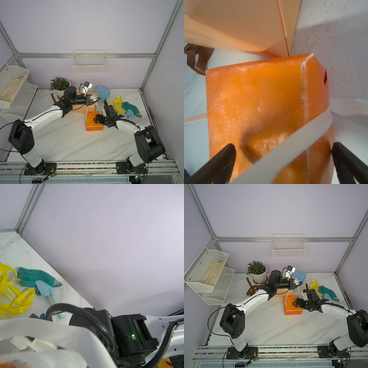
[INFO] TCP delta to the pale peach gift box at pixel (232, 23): 4cm left / 9cm up / 2cm forward
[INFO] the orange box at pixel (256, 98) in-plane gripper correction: 2cm left / 4cm up
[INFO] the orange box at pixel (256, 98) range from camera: 9cm
